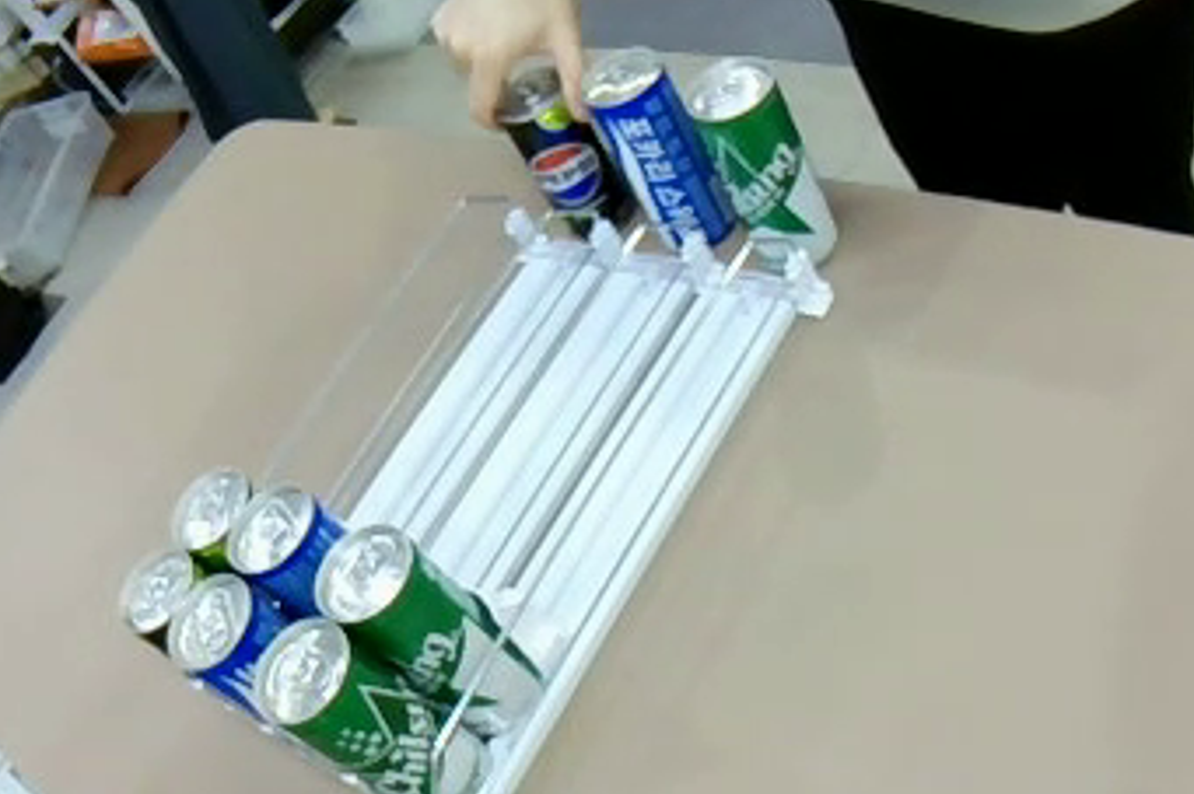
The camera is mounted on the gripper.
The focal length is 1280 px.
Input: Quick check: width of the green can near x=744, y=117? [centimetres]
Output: roughly 4.8cm
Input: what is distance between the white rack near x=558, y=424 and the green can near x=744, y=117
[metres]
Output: roughly 0.217m
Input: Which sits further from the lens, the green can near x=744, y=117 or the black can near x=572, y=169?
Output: the black can
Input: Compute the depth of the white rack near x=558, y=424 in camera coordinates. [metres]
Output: roughly 0.763m
